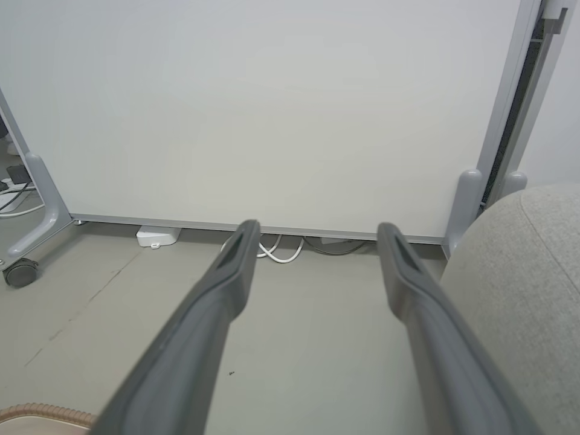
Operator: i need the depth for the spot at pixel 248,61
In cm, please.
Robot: Around 50.5 cm
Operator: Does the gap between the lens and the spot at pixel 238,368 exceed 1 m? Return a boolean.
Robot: False
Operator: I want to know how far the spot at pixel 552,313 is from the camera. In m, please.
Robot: Around 0.169 m
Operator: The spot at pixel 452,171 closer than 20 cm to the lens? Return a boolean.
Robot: False
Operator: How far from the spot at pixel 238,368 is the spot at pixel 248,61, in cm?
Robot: Around 51.3 cm
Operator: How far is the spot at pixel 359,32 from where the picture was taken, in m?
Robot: Around 0.444 m
